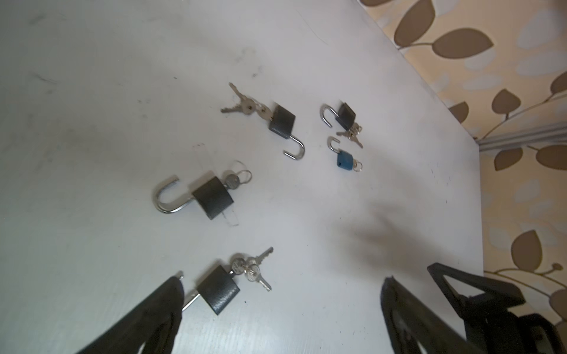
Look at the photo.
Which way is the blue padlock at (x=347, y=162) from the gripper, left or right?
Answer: right
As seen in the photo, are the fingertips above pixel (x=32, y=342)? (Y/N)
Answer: Y.
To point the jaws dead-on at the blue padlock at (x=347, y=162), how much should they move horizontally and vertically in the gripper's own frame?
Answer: 4.1 inches right and 1.3 inches down.
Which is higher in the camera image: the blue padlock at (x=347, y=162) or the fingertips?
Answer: The blue padlock at (x=347, y=162).
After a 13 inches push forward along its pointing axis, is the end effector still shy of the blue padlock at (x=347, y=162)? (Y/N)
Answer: N.
